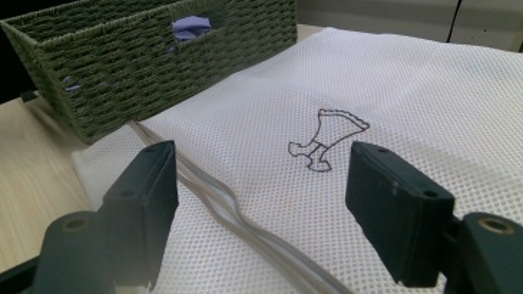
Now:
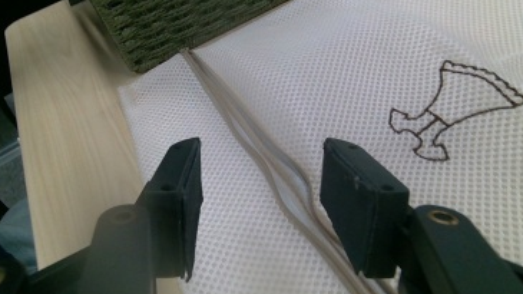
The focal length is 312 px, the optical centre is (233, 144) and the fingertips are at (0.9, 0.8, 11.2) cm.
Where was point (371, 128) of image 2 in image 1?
[276, 155]
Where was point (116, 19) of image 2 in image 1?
[73, 99]
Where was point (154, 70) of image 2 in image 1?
[105, 138]
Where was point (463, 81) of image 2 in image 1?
[332, 119]
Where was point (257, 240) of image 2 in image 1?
[207, 254]
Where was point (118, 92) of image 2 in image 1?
[72, 157]
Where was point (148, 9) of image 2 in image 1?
[100, 91]
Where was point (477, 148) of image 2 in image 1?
[347, 159]
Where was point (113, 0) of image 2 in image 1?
[72, 85]
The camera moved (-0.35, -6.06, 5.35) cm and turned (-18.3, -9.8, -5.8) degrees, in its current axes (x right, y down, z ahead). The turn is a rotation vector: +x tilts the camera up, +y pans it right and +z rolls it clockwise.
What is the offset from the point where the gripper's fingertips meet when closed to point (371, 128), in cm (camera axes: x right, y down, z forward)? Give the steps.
In image 1: (276, 155)
Lens distortion: small
Without the rotation = (276, 155) rotated by (18.3, 9.8, 5.8) degrees = (339, 59)
Shift in y = 59 - 128 = -69 px
Pixels from centre = 59 - 144 = -85 px
Depth = (focal length * move down - pixels from centre * move ahead) / shift = (312 * (-6.06) - (-85) * 5.35) / (-69) = (-1890.72 - (-454.75)) / (-69) = -1435.97 / (-69) = 20.8 cm
Right of the camera = (x - centre x) * depth / focal length = (371 - 233) * 20.8 / 312 = 9.2 cm
Down from the camera = (y - centre y) * depth / focal length = (128 - 144) * 20.8 / 312 = -1.1 cm
Offset = (right, down, depth) - fingertips = (9.2, -1.1, 20.8) - (0.9, 0.8, 11.2) = (8.3, -1.9, 9.6) cm
Between the fingers? no
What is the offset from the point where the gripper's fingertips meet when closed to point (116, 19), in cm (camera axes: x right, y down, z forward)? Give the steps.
In image 1: (73, 99)
Lens distortion: small
Without the rotation = (73, 99) rotated by (18.3, 9.8, 5.8) degrees = (133, -19)
Shift in y = -19 - 19 = -38 px
Pixels from centre = -19 - 144 = -163 px
Depth = (focal length * move down - pixels from centre * move ahead) / shift = (312 * (-6.06) - (-163) * 5.35) / (-38) = (-1890.72 - (-872.05)) / (-38) = -1018.67 / (-38) = 26.8 cm
Right of the camera = (x - centre x) * depth / focal length = (116 - 233) * 26.8 / 312 = -10.0 cm
Down from the camera = (y - centre y) * depth / focal length = (19 - 144) * 26.8 / 312 = -10.7 cm
Offset = (right, down, depth) - fingertips = (-10.0, -10.7, 26.8) - (0.9, 0.8, 11.2) = (-10.9, -11.5, 15.6) cm
Between the fingers? no
